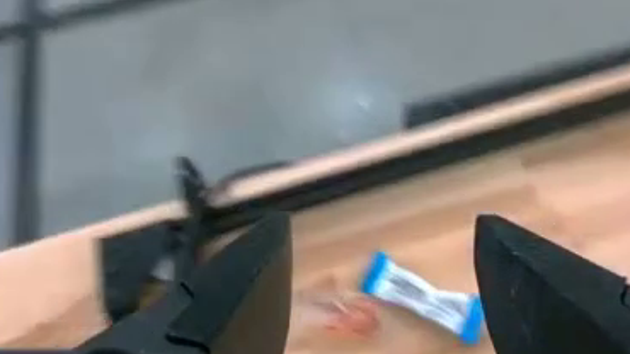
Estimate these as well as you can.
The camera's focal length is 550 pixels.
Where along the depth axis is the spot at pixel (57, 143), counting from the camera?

The depth is 60 inches.

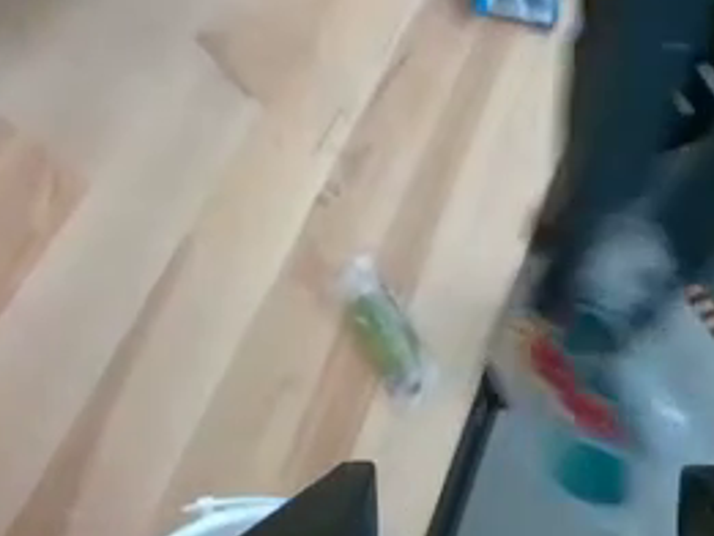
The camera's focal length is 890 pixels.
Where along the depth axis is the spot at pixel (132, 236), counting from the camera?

The depth is 15 inches.

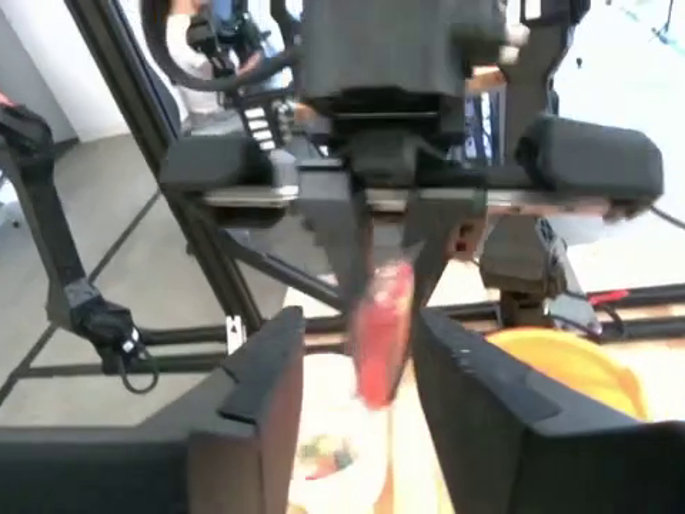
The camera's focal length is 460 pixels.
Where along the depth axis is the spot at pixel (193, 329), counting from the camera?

The depth is 29 inches.

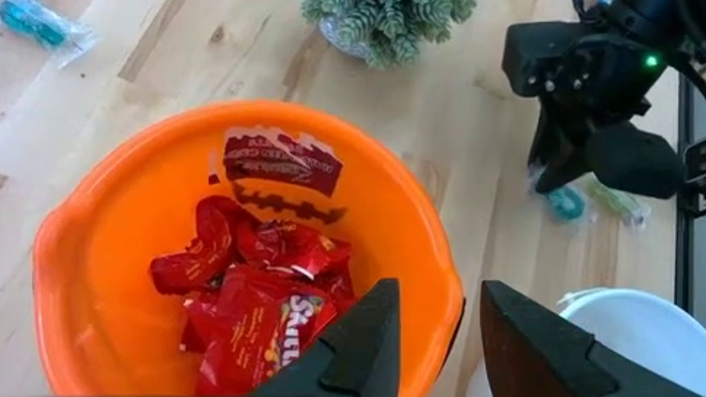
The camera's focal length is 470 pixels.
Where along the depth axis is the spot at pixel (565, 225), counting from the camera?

The depth is 16 inches.

